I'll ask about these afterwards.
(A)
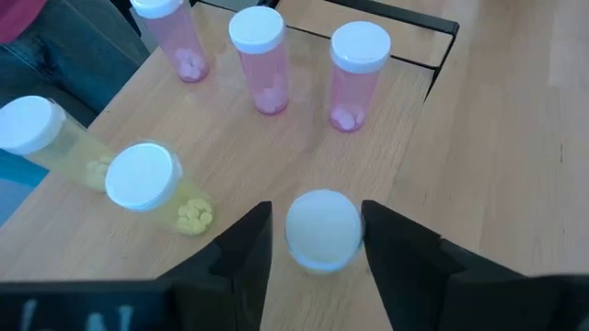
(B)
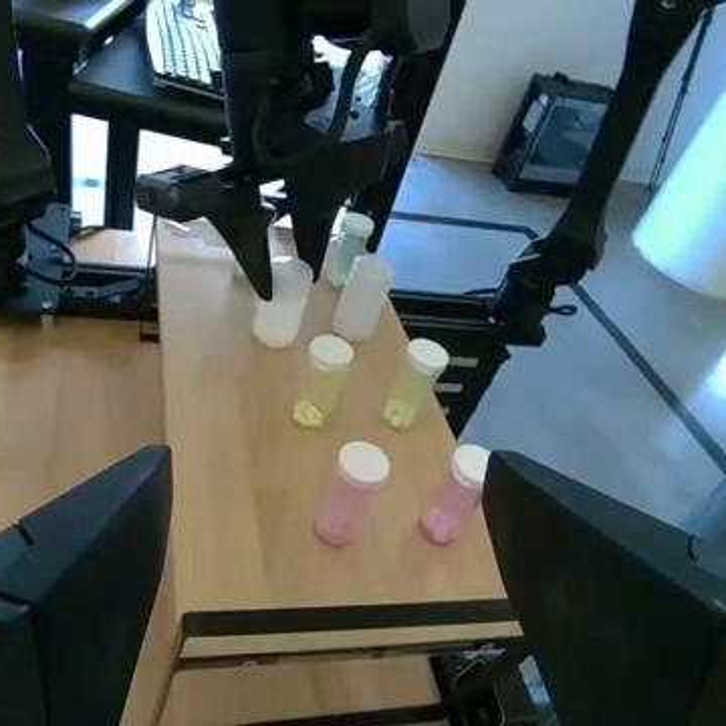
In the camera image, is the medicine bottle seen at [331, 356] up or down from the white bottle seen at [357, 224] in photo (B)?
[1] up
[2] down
2
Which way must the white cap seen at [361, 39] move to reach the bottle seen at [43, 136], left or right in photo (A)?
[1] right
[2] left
2
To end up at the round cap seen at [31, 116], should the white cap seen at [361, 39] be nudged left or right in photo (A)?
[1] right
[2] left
2
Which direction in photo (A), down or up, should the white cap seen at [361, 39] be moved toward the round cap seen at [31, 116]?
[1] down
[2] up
1
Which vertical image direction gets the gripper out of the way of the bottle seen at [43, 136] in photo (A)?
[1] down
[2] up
1
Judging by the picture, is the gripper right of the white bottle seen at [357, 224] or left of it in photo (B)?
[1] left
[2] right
1
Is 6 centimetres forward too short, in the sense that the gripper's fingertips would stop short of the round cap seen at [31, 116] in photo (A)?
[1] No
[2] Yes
1
